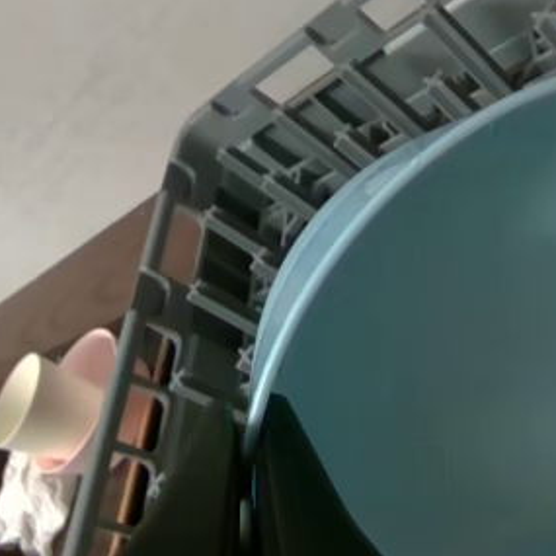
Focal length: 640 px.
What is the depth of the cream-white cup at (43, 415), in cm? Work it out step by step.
Real span ≈ 6.4 cm
Edges: (26, 451), (66, 371)
Span in pixels = √((66 − 26)² + (451 − 371)²) = 89 px
Distance = focal length × real span ÷ span in pixels = 640 × 6.4 ÷ 89 = 46.0 cm
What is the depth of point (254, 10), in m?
0.52
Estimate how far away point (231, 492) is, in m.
0.07
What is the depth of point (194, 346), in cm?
39.9
